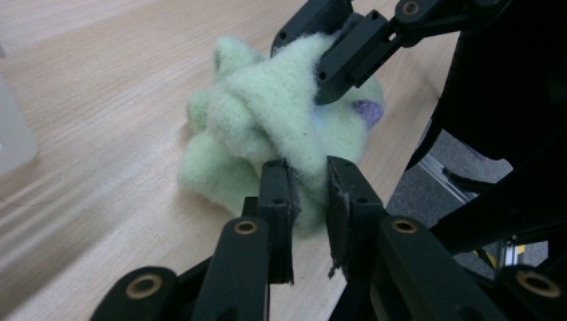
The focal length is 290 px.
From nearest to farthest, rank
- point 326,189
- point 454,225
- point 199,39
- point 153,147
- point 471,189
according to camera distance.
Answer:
point 326,189 < point 153,147 < point 199,39 < point 454,225 < point 471,189

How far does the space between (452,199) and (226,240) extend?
4.505ft

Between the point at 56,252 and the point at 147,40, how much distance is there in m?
0.116

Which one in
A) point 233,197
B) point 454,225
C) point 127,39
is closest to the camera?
point 233,197

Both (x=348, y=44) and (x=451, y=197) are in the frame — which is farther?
(x=451, y=197)

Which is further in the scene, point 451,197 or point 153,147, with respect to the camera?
point 451,197

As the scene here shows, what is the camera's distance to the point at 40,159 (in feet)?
0.382

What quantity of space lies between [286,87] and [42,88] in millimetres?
116

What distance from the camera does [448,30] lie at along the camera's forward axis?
10.1 cm

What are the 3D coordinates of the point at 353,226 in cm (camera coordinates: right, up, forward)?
(1.8, -1.7, 7.3)

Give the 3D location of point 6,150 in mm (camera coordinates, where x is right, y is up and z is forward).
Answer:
(-94, 3, 98)

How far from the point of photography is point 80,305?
10.2 cm

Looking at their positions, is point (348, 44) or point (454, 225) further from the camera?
point (454, 225)

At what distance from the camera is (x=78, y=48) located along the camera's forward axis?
14.4cm

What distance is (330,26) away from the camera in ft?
0.383

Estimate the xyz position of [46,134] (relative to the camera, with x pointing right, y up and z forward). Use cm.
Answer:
(-10.0, 1.1, 12.1)

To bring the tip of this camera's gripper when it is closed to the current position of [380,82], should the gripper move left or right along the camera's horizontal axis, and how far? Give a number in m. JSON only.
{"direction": "right", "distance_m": 0.067}

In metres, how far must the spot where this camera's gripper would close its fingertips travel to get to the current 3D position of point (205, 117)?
0.049

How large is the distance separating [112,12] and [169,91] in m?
0.059

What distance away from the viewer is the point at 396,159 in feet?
0.652

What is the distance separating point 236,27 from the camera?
19.6 centimetres

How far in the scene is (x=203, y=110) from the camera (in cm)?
11.8

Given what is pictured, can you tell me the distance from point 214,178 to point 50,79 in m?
0.094

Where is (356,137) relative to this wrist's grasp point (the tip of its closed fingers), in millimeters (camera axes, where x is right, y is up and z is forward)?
(21, 17, 7)

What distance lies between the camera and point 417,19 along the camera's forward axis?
99 mm

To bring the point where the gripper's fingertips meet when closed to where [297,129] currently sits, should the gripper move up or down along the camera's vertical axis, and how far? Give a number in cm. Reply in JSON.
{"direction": "up", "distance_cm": 1.7}
